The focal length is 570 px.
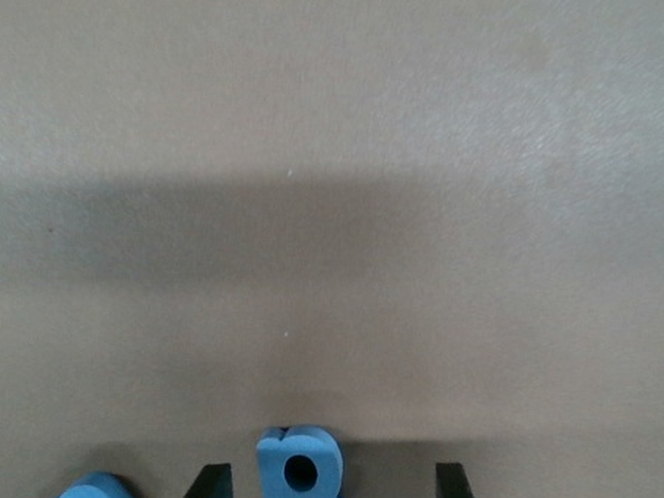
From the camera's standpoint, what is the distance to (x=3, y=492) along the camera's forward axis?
0.176m

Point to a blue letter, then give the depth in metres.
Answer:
(298,481), 0.163 metres

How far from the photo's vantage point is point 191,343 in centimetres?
16.4

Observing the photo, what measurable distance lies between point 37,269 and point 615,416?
171mm

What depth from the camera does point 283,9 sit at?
15.2 cm

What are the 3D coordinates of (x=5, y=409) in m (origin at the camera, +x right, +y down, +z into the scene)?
(-0.098, 0.048, 0.172)

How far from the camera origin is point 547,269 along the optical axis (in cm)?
15.2

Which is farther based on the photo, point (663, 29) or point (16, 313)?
point (16, 313)

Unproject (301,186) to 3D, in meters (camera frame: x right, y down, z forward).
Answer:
(-0.008, -0.017, 0.156)

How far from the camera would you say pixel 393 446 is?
162 mm

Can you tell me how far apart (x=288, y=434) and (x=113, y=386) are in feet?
0.177

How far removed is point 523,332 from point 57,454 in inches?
5.65

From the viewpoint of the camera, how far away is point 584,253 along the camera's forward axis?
151mm

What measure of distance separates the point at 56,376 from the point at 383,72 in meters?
0.128

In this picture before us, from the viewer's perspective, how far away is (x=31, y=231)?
0.541 feet

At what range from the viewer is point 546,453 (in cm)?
15.8
